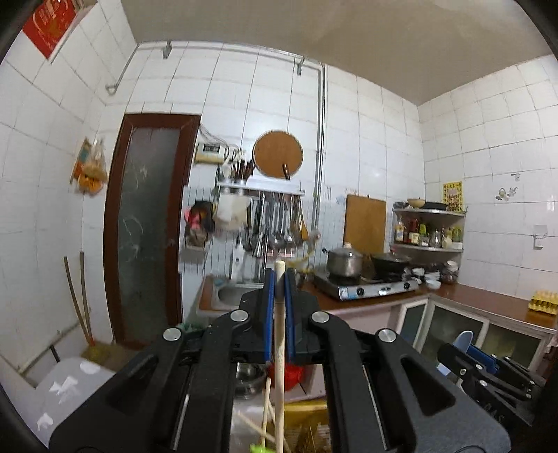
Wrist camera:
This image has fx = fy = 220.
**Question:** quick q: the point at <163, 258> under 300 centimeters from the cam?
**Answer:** yes

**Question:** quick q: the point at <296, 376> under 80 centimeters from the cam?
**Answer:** no

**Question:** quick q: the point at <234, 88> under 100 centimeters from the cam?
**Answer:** no

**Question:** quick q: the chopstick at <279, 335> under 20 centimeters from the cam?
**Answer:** yes

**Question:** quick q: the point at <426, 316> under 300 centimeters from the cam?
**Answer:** yes

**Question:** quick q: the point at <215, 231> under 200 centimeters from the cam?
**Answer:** yes

